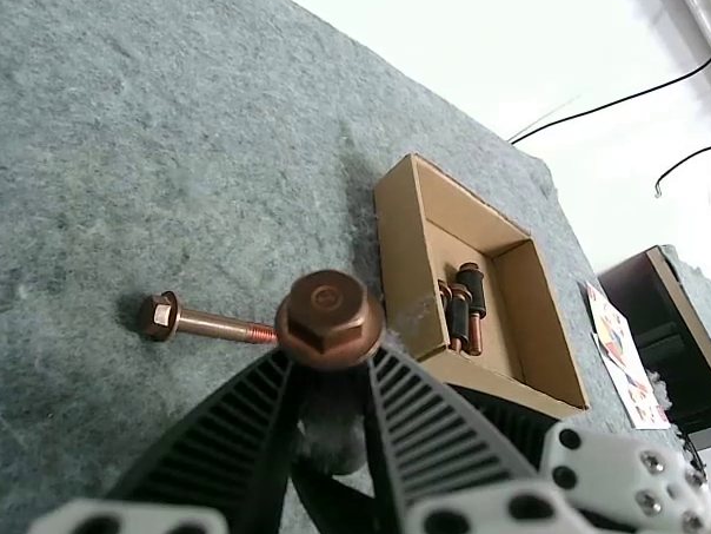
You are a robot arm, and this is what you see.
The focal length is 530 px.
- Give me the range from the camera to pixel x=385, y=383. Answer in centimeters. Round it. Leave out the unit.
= 11
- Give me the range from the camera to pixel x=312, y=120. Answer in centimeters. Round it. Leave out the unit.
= 37
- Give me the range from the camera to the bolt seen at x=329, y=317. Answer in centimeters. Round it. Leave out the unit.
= 11
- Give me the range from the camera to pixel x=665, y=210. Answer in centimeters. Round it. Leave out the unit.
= 94
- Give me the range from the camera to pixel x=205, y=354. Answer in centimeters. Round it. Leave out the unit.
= 22
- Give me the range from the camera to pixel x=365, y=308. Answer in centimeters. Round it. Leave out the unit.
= 11
